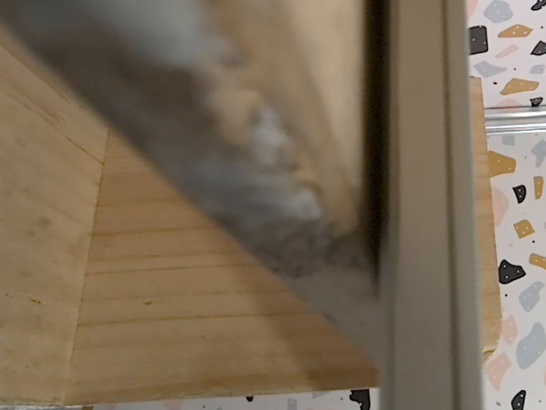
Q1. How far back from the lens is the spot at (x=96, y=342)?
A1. around 39.1 cm

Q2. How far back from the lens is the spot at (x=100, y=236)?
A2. around 41.2 cm

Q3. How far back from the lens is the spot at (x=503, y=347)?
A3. around 70.9 cm

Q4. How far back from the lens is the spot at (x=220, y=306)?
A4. around 37.4 cm

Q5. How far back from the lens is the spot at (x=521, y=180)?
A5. around 75.2 cm

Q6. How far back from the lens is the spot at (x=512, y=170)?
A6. around 75.9 cm

